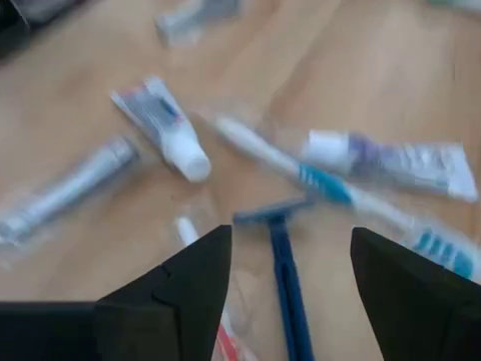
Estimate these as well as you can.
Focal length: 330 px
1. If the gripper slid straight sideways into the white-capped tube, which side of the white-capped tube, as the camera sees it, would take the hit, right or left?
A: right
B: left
A: right
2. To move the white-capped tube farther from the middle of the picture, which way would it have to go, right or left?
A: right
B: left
B: left
